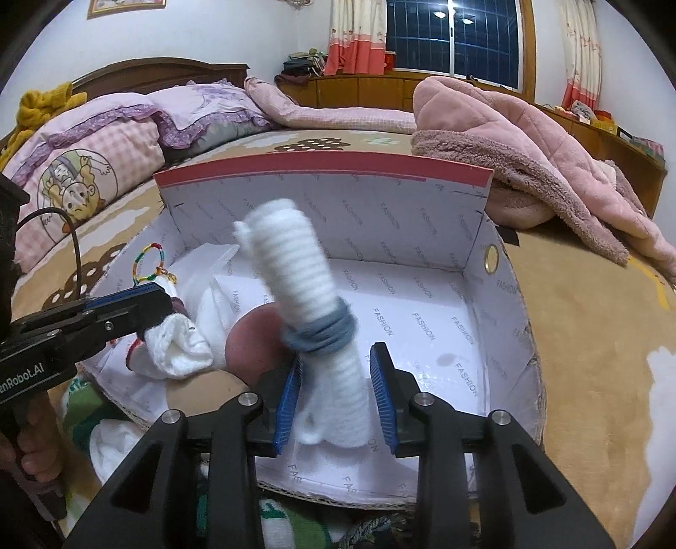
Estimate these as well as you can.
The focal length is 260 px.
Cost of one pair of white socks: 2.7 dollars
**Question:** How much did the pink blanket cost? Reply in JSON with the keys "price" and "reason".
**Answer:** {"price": null, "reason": "The photo can't show what the blanket cost, so I can't tell."}

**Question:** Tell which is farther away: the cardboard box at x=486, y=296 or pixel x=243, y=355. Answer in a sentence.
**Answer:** It's the cardboard box at x=486, y=296.

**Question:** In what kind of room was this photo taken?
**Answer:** A bedroom

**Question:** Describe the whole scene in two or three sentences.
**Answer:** An open box with a white, printed lining sits in the middle of the view, with a rolled white ribbed fabric item tied with a grey-blue band in front of it. Black gripper jaws with blue pads reach in from the bottom, and another black gripper is at the left. Behind the box are pillows, a pink blanket, a window and red-and-white curtains.

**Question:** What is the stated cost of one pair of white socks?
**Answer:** One pair of white socks costs 2.7 dollars.

